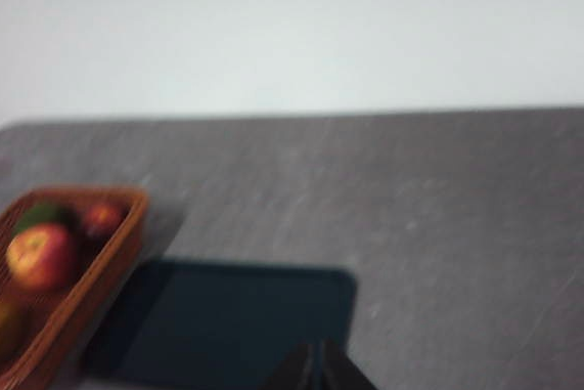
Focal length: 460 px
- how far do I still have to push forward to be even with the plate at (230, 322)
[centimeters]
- Approx. 31.6 cm.
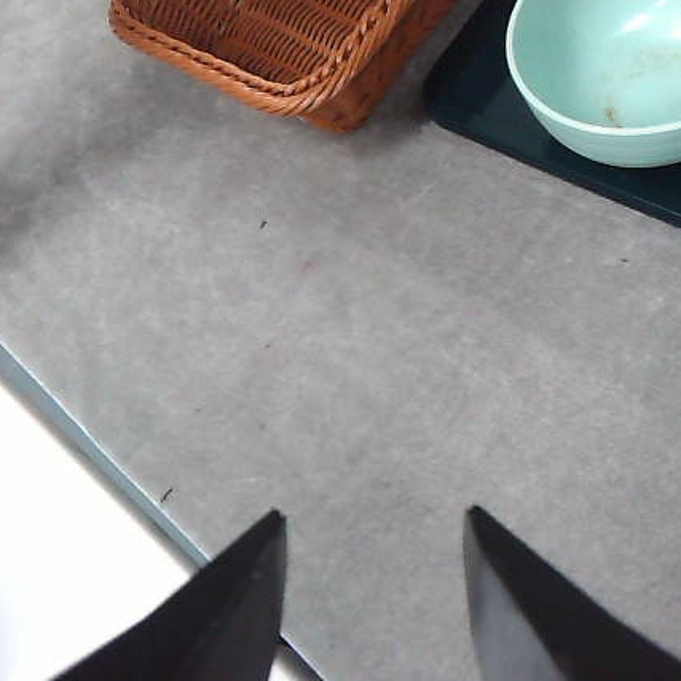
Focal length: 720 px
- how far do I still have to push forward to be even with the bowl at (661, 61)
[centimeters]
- Approx. 27.4 cm.
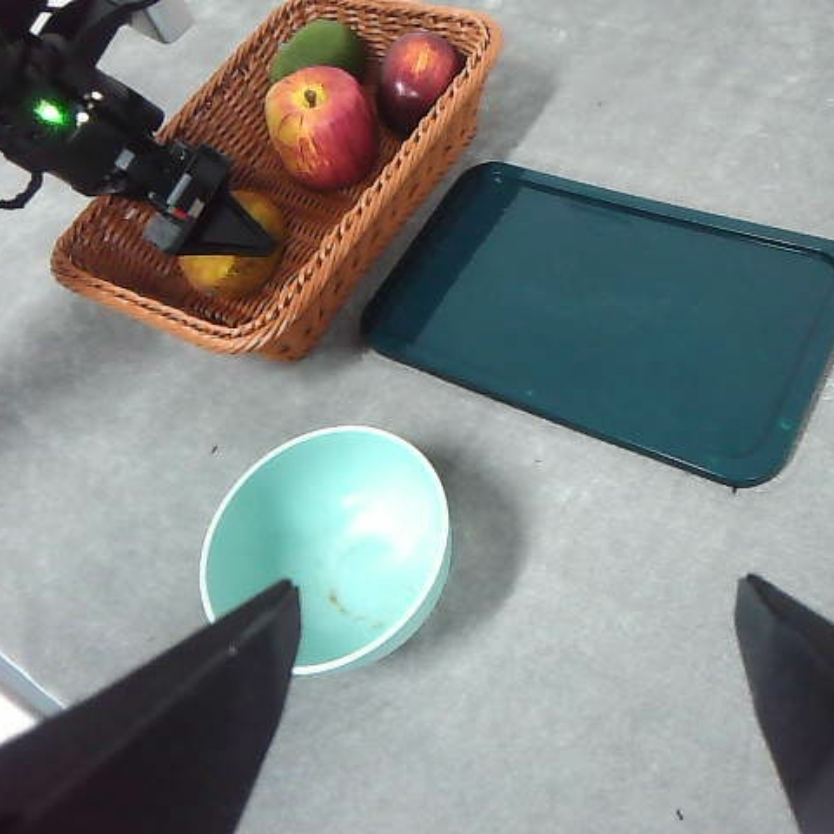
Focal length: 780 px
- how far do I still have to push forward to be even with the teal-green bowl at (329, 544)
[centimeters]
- Approx. 26.3 cm.
